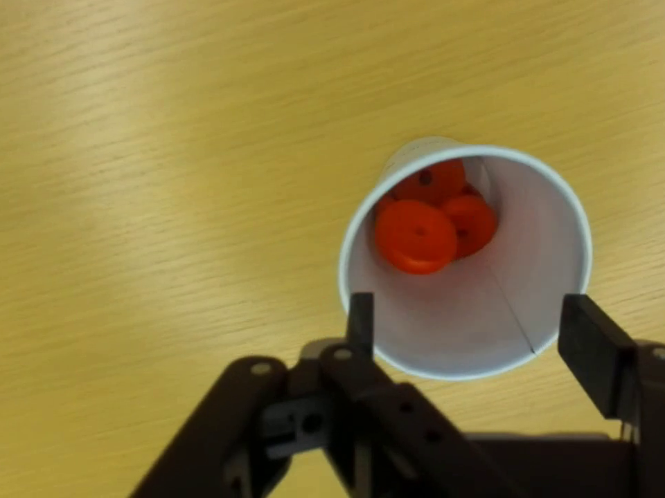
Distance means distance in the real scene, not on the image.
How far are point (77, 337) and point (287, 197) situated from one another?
0.537 feet

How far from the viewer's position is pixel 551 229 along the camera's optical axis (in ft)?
0.64

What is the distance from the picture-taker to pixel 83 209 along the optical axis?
0.30m

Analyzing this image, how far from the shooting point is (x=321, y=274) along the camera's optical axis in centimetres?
30.1

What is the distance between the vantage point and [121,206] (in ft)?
0.96

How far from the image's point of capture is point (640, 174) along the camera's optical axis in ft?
0.86

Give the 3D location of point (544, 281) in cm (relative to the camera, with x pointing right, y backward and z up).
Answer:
(8.5, -19.8, -1.3)

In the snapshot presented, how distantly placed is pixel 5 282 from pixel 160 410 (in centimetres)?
12.2

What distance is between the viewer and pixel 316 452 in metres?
0.35

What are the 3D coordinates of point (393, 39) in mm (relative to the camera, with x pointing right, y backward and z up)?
(30, -248, 103)

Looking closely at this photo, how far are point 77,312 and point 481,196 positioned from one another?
0.25m

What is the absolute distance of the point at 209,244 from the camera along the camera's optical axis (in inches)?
11.77

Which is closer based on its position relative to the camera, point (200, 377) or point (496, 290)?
point (496, 290)

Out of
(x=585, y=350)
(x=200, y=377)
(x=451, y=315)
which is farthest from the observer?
(x=200, y=377)

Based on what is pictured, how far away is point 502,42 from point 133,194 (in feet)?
0.69

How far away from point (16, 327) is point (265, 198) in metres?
0.18

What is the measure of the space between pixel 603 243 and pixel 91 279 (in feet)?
0.98

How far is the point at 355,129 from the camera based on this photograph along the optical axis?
10.47 inches

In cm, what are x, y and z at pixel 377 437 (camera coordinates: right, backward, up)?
(0.8, -9.1, -3.4)

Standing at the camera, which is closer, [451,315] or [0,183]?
[451,315]

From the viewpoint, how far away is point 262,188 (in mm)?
283

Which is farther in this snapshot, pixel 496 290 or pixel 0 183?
pixel 0 183

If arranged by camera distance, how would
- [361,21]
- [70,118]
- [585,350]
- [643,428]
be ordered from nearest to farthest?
1. [643,428]
2. [585,350]
3. [361,21]
4. [70,118]
